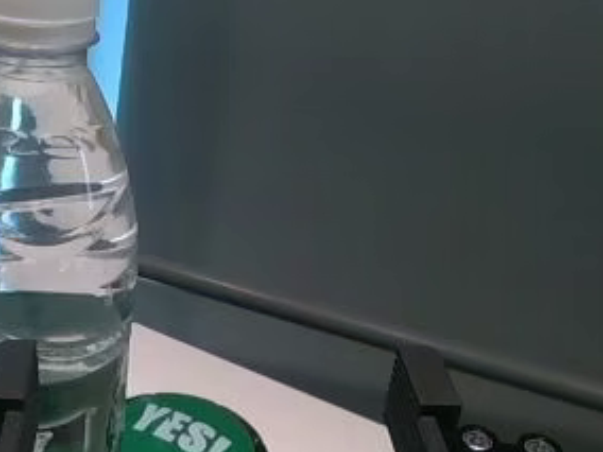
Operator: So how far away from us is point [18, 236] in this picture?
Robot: Roughly 20.0 cm from the viewpoint.
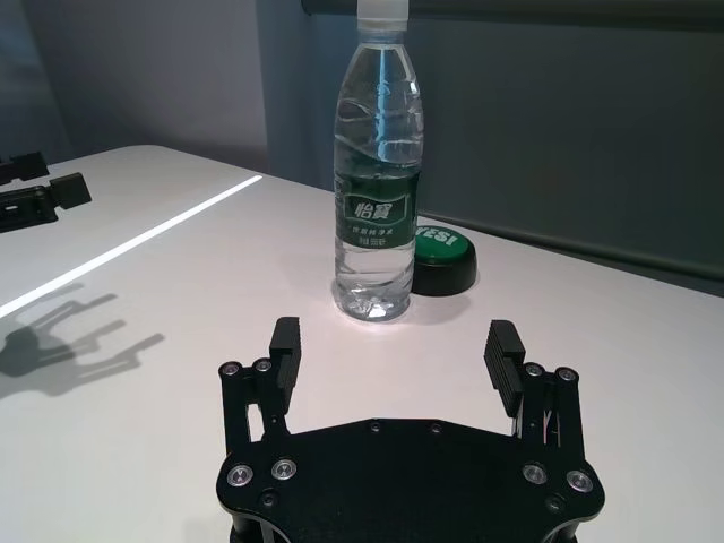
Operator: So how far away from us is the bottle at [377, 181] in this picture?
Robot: Roughly 30.3 cm from the viewpoint.
